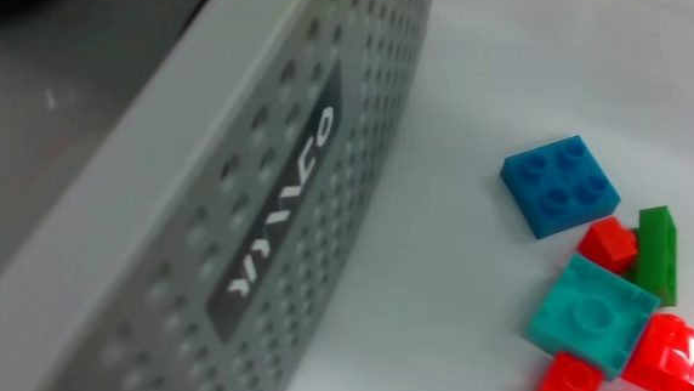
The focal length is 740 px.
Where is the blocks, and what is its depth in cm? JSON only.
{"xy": [593, 315], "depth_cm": 23.8}
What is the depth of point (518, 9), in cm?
31.1
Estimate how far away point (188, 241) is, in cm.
10.5
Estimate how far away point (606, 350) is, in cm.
23.2
